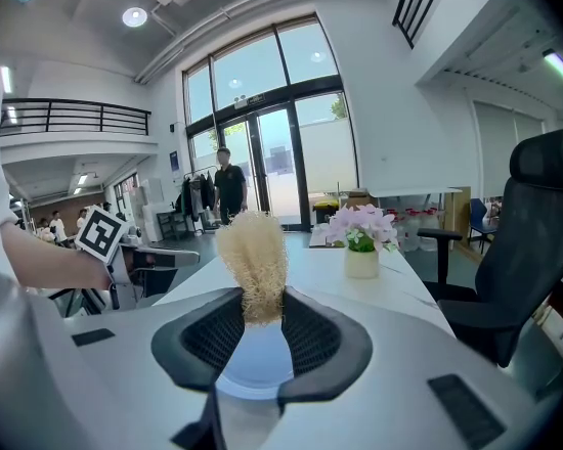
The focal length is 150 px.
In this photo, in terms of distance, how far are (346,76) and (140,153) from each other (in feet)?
15.34

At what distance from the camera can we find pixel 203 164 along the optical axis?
3.07 m

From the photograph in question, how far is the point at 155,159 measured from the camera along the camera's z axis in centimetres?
306.2

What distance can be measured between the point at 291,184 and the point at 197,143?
7.985ft

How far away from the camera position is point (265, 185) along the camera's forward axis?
283.4 cm

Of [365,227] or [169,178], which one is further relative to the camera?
[169,178]

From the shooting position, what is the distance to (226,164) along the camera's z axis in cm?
194.9

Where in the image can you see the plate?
(257, 361)

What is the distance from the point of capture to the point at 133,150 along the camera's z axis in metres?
2.48

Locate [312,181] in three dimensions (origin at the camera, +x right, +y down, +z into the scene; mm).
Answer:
(554, -753, 2622)

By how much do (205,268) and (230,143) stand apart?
9.783 feet

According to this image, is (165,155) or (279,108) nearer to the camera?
(279,108)

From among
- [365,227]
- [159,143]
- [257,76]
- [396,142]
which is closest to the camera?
[365,227]

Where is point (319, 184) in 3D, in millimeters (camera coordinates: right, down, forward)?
(675, -694, 2608)

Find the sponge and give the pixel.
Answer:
(253,260)

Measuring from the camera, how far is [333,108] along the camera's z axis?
85.08 inches

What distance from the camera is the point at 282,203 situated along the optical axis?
2.88 m

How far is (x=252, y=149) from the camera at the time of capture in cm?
266.7

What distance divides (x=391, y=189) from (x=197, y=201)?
3.42 meters
